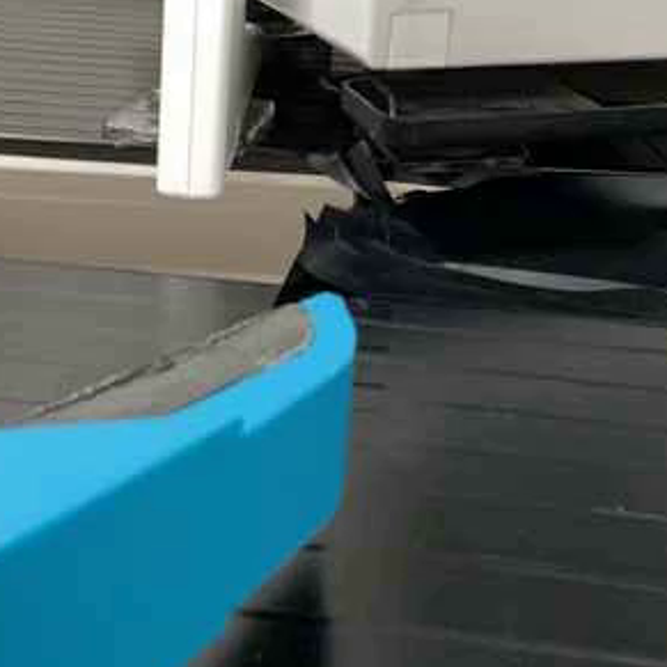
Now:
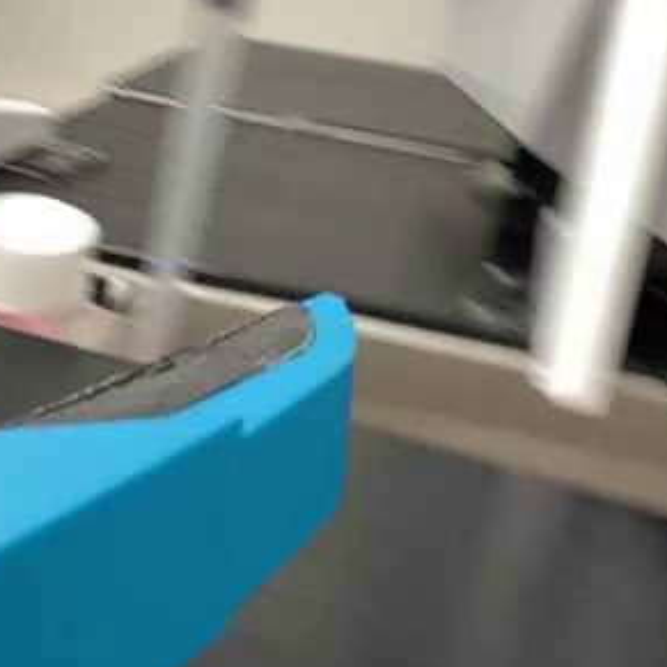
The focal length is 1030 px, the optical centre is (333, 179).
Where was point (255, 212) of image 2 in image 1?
out of view
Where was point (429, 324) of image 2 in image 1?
[63, 147]
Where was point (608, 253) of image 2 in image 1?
[198, 26]
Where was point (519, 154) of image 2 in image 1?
out of view
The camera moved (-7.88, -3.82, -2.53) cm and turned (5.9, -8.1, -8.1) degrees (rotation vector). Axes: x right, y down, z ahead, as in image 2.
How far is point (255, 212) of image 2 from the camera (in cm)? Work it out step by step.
In image 1: out of view, so can't triangulate
Depth ≈ 47.7 cm
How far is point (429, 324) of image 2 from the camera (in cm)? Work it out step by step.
In image 1: (63, 147)
Lens distortion: small
Corrected for the turn = (63, 147) rotated by (-5.9, 8.1, 8.1) degrees = (213, 226)
Parallax in x = 213 - 429 = -216 px
Pixels from centre = 213 - 333 = -120 px
Depth = (focal length · move right - pixels from centre · move ahead) / parallax = (1030 · (-7.88) - (-120) · (-2.53)) / (-216) = (-8116.4 - 303.6) / (-216) = -8420 / (-216) = 39.0 cm
